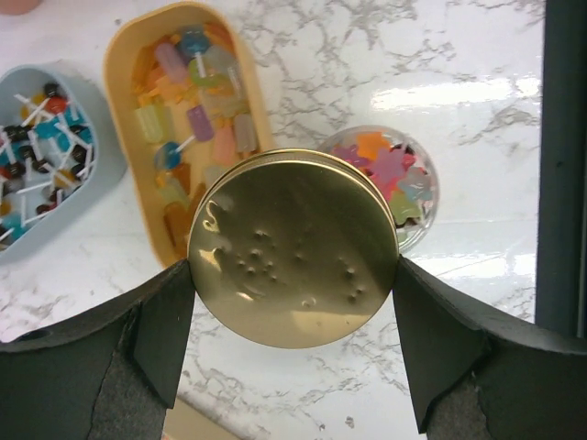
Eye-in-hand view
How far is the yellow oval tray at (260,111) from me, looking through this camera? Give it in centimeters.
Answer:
24.7 centimeters
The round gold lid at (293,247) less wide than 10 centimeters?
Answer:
yes
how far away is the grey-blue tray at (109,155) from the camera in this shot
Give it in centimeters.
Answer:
27.5 centimeters
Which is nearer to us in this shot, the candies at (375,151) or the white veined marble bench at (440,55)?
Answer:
the candies
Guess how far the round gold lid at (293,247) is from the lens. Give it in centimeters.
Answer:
13.3 centimeters
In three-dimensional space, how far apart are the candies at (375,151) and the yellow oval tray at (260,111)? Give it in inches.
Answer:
3.5 inches
